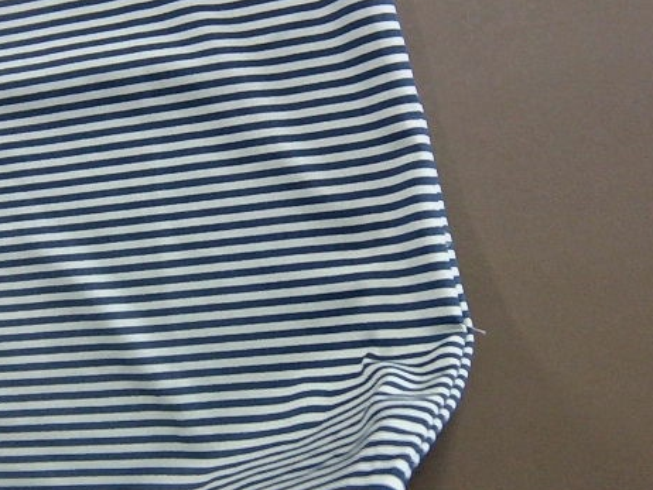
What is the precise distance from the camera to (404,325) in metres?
0.25

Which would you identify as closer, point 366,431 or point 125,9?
point 366,431

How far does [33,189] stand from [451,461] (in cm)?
20.0

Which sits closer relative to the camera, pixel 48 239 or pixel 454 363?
pixel 454 363

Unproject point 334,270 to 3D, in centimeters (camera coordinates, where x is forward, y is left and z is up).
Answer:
(25.2, -0.3, -1.0)

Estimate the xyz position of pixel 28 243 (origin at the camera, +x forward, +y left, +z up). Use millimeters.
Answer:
(265, 124, 1)

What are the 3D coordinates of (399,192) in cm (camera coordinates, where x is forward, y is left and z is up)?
(24.9, -2.7, 2.0)

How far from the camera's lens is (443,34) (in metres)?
0.25

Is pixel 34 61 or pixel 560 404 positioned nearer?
pixel 560 404

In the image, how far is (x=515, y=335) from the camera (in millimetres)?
247

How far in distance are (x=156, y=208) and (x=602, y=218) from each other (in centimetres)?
17.1

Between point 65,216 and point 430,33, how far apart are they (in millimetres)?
164

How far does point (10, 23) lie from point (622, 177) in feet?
0.84

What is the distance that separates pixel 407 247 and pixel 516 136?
2.29 inches

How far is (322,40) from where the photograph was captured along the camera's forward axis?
0.26 metres

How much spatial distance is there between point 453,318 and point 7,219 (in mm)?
186

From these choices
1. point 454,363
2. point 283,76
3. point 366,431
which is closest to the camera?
point 366,431

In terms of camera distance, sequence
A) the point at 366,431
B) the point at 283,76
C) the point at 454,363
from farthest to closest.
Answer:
1. the point at 283,76
2. the point at 454,363
3. the point at 366,431

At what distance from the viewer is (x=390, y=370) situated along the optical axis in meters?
0.24

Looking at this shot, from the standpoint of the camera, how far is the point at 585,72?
249mm

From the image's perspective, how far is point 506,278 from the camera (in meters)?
0.25

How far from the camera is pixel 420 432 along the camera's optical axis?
21.3 centimetres

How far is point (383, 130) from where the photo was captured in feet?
0.83
